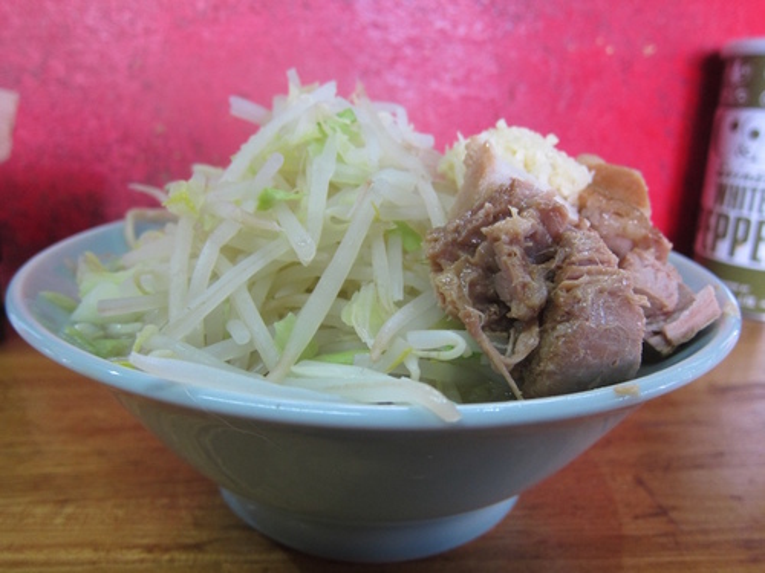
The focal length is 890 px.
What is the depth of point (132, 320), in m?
0.278
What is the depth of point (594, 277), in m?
0.224
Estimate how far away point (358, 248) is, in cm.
25.2
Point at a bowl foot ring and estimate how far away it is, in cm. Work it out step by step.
Pixel: (367, 535)
Opposite edges: (233, 511), (493, 526)
Apparent size = sqrt((493 - 233)**2 + (526 - 511)**2) = 260 px
True size ~ 7.4 cm
Distance = focal length * true size / apparent size = 890 * 7.4 / 260 = 25.3 cm
